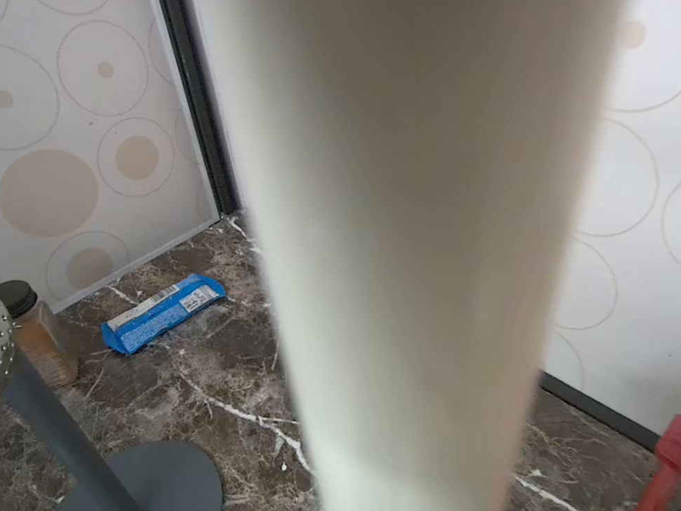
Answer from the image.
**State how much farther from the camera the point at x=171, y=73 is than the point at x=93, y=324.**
92 millimetres

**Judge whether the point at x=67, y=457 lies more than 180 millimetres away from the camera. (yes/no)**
yes

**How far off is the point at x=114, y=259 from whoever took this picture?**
736 millimetres

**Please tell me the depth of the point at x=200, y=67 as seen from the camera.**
688 millimetres

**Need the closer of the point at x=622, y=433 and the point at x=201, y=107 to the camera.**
the point at x=622, y=433

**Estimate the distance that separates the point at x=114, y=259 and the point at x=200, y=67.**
284 millimetres

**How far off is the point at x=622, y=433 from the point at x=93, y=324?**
600 millimetres

